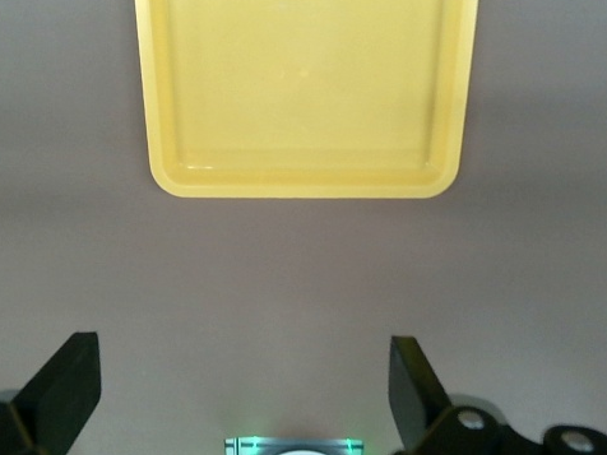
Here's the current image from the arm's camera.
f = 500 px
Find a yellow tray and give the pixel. [305, 190]
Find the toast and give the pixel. no toast in view
